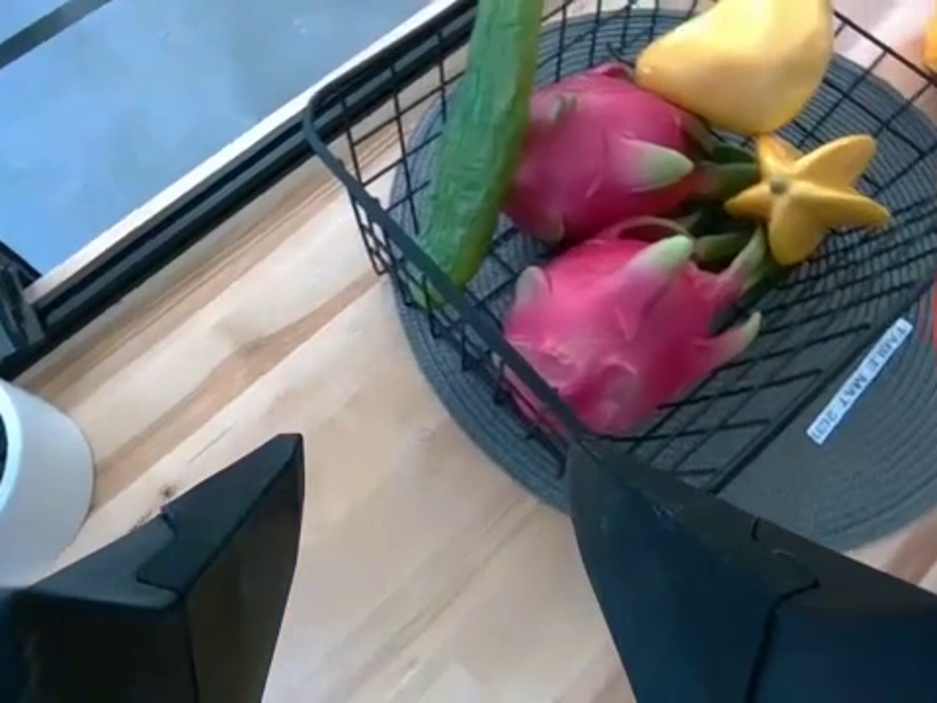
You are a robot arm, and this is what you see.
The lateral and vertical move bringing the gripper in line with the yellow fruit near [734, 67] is 16.5 centimetres right and 8.5 centimetres up.
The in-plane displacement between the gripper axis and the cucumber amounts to 3.4 centimetres right and 6.3 centimetres up.
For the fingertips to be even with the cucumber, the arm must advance 21.6 centimetres.
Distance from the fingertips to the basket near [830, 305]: 36.4 centimetres.
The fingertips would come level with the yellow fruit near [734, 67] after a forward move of 25.6 centimetres.
